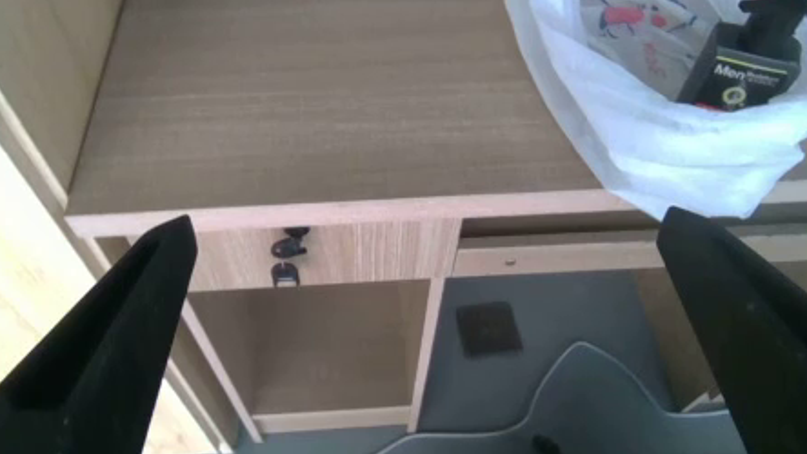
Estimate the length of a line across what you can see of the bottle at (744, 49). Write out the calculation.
Real size ≈ 6.3 cm
Endpoints: (714, 34), (797, 76)
Size in the image = sqrt((797 - 714)^2 + (76 - 34)^2) = 93 px
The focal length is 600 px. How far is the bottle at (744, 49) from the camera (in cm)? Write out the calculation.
Distance = focal length * real size / size in the image = 600 * 6.3 / 93 = 40.6 cm
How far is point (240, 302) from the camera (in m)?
0.914
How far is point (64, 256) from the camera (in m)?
0.481
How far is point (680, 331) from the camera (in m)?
1.070
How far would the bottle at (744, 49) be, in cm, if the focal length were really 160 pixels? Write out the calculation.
Distance = focal length * real size / size in the image = 160 * 6.3 / 93 = 10.8 cm
